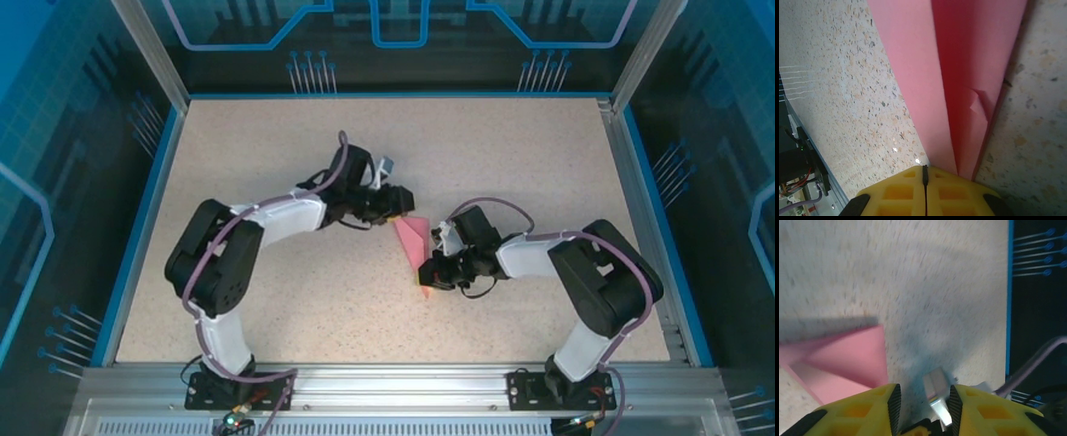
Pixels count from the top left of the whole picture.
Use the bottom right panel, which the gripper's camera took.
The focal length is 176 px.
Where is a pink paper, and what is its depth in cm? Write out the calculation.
Location: (842, 359)
Edges: (792, 376), (885, 358)
Span in pixels = √((885 - 792)² + (376 - 358)²) = 95 px
True span ≈ 8.1 cm
Depth = focal length × true span / span in pixels = 176 × 8.1 / 95 = 15.0 cm
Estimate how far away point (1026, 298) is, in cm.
56.2
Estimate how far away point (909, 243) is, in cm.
19.7
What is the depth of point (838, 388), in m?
0.147
